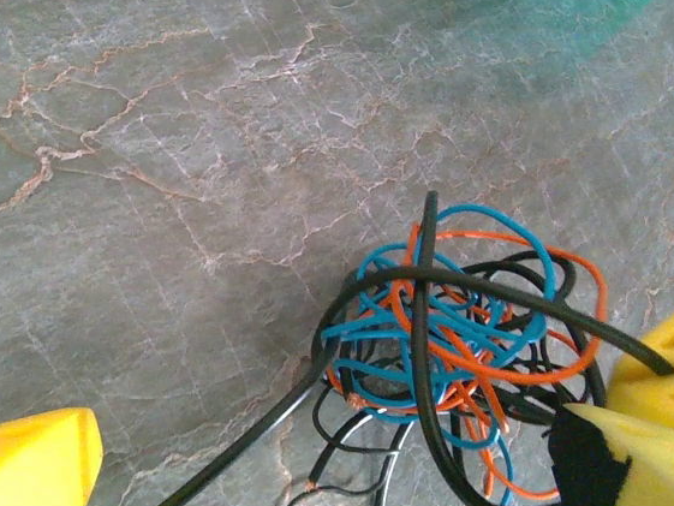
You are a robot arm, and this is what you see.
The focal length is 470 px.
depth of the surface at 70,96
13.1 cm
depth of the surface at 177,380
13.2 cm
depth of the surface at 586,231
24.5 cm
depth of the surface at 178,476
12.8 cm
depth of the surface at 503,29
24.1 cm
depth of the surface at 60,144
12.8 cm
